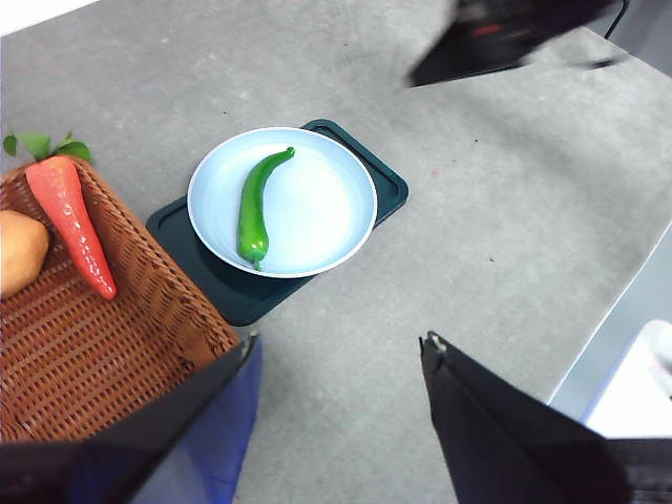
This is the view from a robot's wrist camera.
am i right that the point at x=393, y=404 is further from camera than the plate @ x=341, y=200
No.
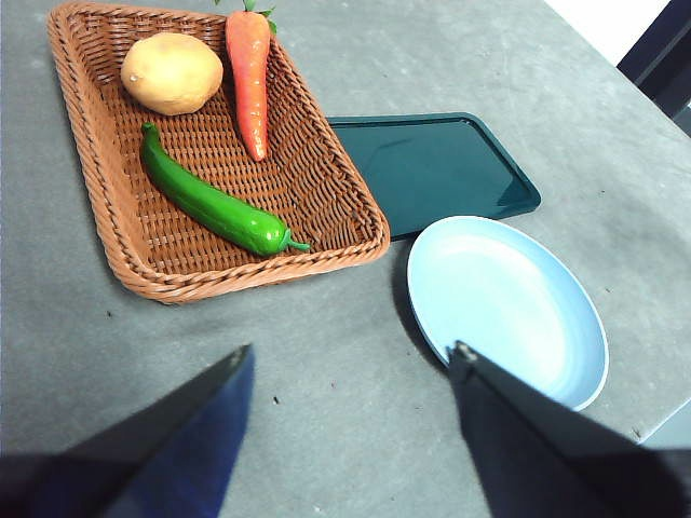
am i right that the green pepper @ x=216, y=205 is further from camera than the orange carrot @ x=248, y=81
No.
